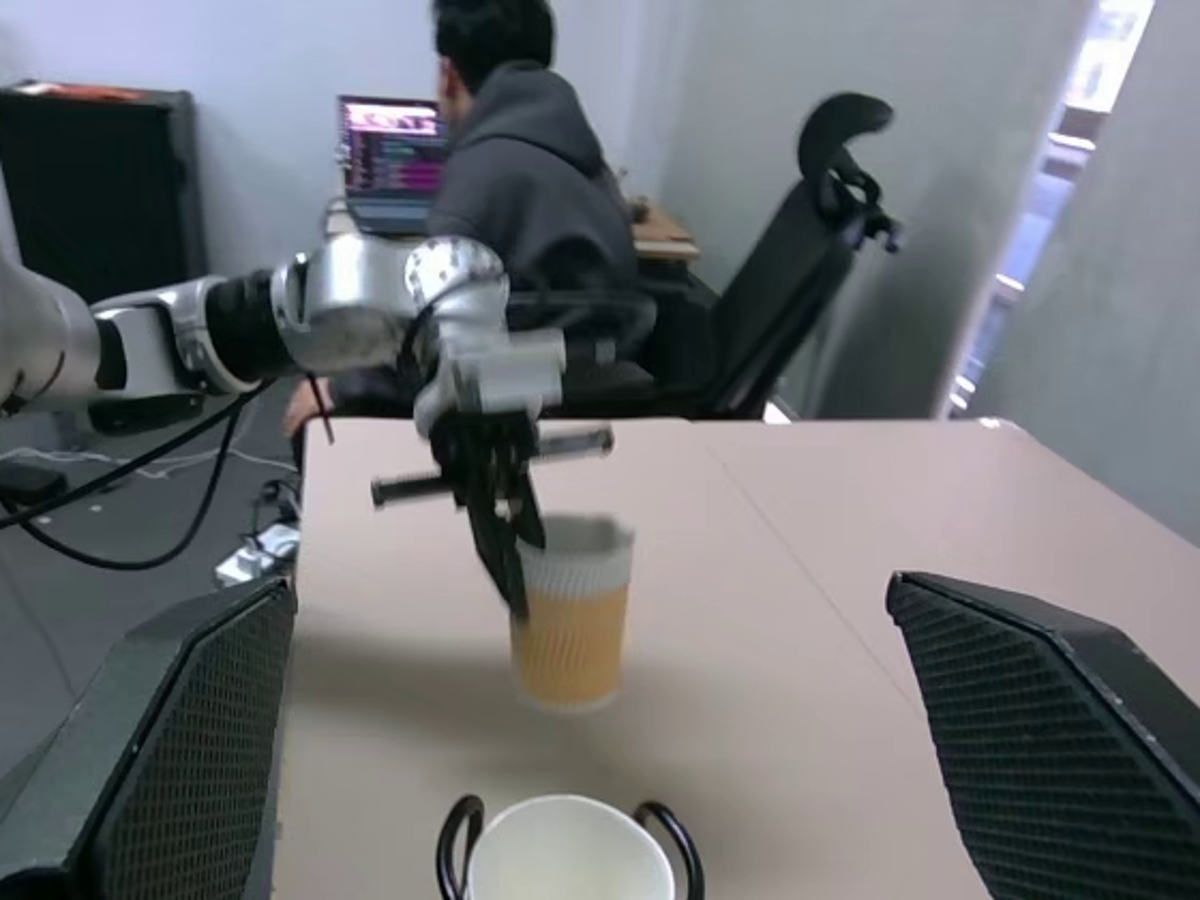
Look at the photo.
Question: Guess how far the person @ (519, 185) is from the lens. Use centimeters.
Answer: 122.1 centimeters.

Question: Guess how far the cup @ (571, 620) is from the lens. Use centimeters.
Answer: 42.4 centimeters.

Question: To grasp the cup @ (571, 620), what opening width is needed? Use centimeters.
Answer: 5.3 centimeters.

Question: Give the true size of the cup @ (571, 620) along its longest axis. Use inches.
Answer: 4.1 inches.

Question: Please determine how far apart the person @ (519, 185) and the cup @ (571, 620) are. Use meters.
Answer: 0.956 meters.

